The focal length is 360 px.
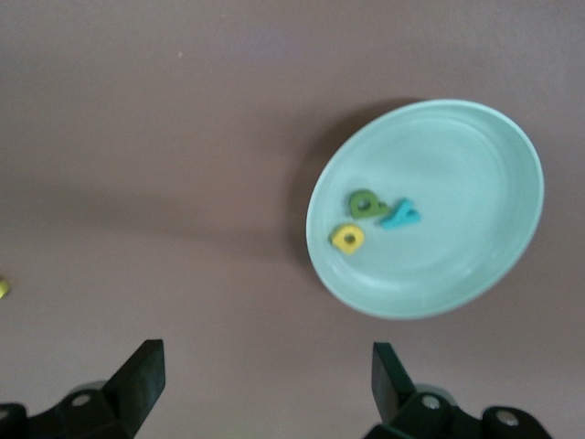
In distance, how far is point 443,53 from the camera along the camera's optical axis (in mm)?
260

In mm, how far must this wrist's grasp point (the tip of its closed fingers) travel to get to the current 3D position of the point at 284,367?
249

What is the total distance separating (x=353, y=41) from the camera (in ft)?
0.829

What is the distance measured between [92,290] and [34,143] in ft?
0.456

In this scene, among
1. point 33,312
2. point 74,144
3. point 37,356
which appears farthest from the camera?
point 37,356

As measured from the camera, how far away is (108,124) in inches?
10.39

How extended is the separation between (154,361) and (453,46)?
28.0cm

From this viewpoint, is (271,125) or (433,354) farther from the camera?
(433,354)

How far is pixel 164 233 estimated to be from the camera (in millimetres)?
308

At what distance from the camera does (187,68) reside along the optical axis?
0.252 metres

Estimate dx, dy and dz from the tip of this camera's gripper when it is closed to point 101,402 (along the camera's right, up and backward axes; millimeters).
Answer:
(-48, 5, 58)

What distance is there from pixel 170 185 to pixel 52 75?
10.9 centimetres

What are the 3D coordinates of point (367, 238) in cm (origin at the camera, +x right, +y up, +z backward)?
(6.6, -1.6, -31.9)

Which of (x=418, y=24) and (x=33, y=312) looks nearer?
(x=418, y=24)

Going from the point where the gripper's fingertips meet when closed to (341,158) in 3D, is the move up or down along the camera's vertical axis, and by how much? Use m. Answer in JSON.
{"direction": "up", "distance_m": 0.107}

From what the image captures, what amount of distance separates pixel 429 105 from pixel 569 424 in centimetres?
50.8

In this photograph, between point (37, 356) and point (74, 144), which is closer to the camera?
point (74, 144)

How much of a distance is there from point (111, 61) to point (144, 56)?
0.079 feet

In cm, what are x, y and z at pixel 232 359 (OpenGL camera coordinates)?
(-6.7, -15.0, -38.1)

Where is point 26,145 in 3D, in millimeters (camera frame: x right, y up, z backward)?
(-203, 57, -266)

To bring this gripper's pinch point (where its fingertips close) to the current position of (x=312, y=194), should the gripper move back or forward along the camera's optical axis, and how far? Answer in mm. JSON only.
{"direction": "forward", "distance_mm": 109}

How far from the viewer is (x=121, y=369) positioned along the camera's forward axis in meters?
0.124

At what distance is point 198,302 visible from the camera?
34.3 cm

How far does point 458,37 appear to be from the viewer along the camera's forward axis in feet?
0.842

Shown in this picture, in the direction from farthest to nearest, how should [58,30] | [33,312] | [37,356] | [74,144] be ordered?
[37,356], [33,312], [74,144], [58,30]

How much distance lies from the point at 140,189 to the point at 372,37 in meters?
0.214

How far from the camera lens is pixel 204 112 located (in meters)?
0.266
